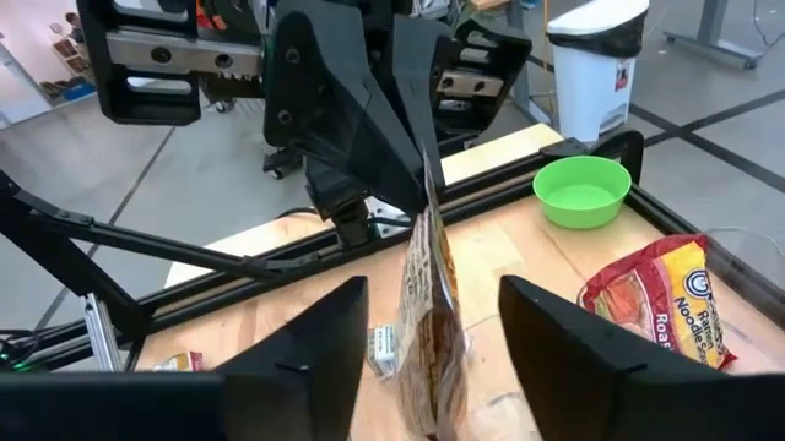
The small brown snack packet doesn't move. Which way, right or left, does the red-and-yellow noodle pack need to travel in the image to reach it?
left
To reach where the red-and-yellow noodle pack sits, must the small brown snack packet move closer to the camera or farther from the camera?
farther
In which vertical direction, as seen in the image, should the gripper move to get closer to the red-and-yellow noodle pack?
down
